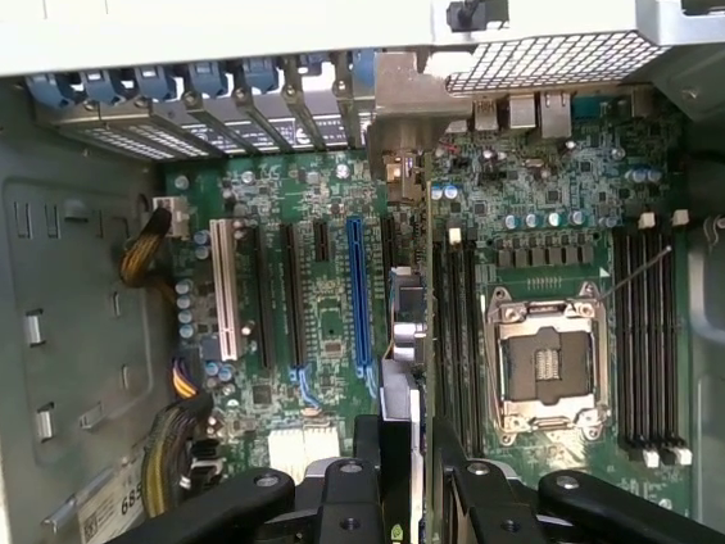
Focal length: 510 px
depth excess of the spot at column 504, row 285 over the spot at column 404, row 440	17.1 centimeters
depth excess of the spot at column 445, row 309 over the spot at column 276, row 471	20.4 centimeters
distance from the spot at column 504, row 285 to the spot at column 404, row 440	19.2 centimeters
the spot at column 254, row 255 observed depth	31.3 centimeters
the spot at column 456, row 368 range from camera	31.7 centimeters
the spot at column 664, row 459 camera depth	30.6 centimeters
